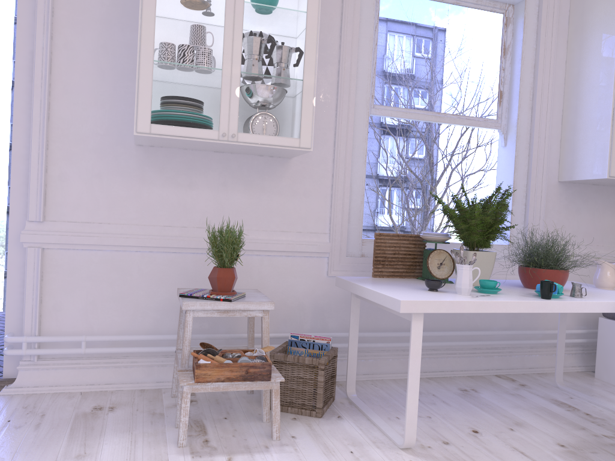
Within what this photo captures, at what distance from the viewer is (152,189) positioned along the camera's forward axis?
273cm

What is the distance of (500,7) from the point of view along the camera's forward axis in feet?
11.3

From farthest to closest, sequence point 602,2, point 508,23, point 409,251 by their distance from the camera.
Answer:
point 508,23 → point 602,2 → point 409,251

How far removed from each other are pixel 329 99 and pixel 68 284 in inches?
66.3

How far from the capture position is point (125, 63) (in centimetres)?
267

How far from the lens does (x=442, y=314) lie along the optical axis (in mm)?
3259

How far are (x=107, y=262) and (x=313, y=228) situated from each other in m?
1.10

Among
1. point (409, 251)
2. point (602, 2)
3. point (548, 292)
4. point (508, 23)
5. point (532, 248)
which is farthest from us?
point (508, 23)

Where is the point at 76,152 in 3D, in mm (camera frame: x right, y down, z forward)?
(-1137, -383, 2623)

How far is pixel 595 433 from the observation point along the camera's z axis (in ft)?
7.99

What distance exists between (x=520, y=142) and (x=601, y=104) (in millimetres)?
493

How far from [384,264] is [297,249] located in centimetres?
49

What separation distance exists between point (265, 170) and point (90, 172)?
2.91 feet

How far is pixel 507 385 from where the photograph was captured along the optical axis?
122 inches

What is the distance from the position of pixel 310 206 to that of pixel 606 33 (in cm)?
204

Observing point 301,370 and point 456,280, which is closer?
point 456,280

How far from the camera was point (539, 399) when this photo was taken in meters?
2.88

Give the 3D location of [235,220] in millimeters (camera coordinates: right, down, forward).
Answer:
(-386, -53, 2867)

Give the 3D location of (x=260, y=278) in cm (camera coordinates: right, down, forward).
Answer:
(-26, 26, 292)

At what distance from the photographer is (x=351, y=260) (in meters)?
3.07

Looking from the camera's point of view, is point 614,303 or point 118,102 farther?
point 118,102

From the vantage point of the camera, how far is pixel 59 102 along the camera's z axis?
8.50 feet

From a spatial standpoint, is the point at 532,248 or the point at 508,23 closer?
the point at 532,248
